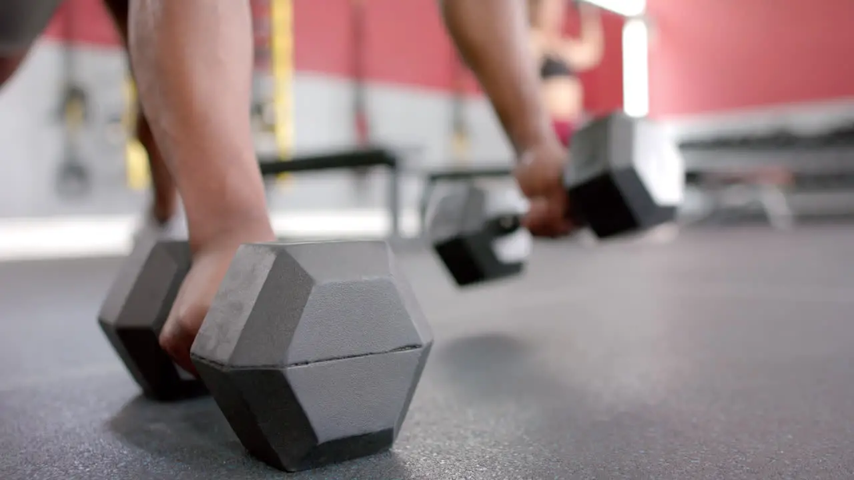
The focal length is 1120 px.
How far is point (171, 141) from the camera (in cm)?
79.3
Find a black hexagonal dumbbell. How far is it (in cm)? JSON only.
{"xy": [313, 349], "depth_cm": 69.7}
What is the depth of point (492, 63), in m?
1.164
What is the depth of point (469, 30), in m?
1.157
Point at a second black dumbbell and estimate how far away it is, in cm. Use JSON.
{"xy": [597, 192], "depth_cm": 110.4}
